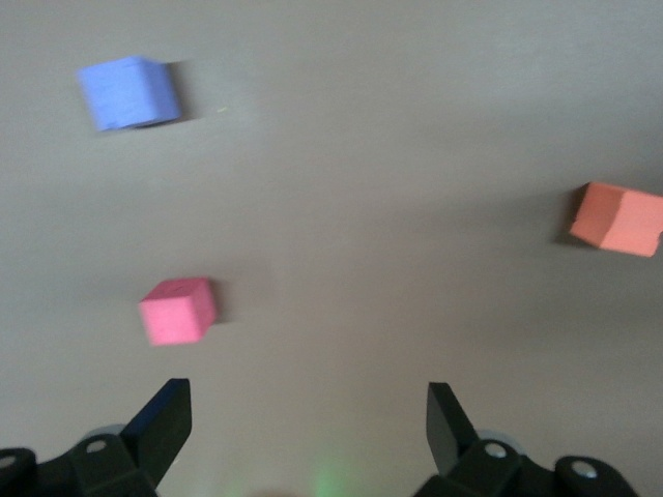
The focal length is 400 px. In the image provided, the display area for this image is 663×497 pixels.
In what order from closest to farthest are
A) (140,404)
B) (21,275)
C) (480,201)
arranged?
(480,201) < (21,275) < (140,404)

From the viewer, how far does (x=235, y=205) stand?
48.1 centimetres

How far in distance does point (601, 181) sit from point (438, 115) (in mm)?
206

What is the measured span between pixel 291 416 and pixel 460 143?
43.8cm

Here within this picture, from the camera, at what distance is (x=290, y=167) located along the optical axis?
0.463 metres

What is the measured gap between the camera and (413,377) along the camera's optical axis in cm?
55.5

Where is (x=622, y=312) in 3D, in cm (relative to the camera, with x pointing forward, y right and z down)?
(51.3, 37.1, 7.6)

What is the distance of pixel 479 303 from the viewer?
0.515 meters

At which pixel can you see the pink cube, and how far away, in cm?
(179, 311), 46.6 cm

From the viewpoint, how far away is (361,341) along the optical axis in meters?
0.539

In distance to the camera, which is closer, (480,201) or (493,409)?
(480,201)

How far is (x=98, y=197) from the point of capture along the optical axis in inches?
18.98

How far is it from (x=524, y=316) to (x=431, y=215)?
187 millimetres

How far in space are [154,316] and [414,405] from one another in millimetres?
370

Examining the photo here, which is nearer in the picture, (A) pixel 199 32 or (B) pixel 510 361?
(A) pixel 199 32

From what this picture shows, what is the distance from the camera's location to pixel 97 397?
0.584 metres

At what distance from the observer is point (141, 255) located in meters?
0.506

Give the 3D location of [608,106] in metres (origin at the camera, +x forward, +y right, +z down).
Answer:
(0.431, 0.297, -0.159)
